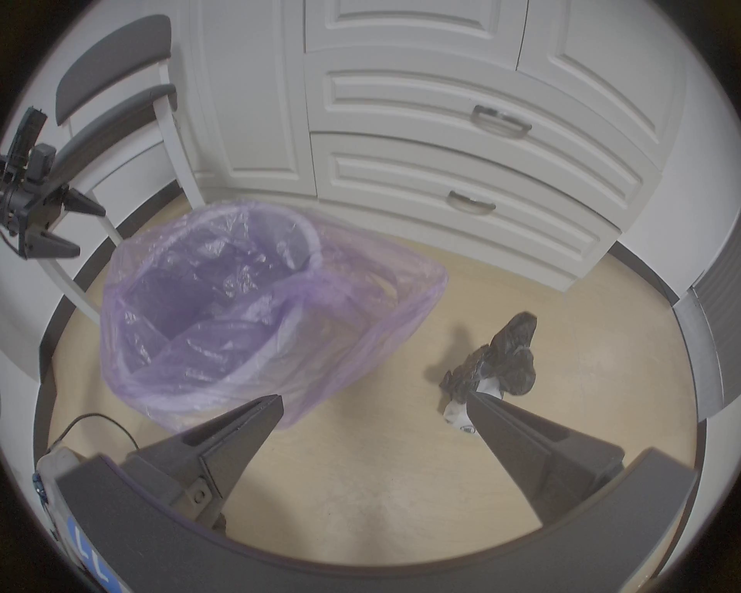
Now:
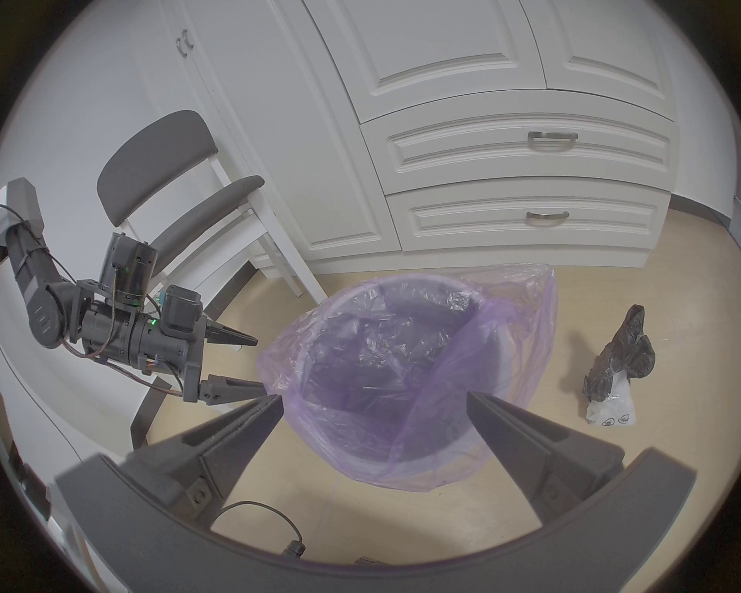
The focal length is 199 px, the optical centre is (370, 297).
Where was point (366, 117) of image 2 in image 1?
[313, 47]
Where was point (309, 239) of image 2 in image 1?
[232, 164]
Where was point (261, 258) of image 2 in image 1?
[185, 176]
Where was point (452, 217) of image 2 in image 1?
[372, 173]
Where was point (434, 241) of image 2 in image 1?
[350, 195]
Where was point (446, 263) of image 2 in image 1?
[359, 222]
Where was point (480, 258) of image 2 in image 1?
[394, 226]
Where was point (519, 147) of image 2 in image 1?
[461, 118]
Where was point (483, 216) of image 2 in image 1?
[404, 181]
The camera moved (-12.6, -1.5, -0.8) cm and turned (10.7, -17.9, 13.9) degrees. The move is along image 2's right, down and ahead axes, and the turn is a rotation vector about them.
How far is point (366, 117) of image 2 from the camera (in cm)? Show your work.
Match in image 1: (313, 47)
Lens distortion: too large to triangulate
Depth ≈ 34.5 cm
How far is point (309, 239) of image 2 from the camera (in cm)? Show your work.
Match in image 1: (232, 164)
Lens distortion: too large to triangulate
Depth ≈ 69.4 cm
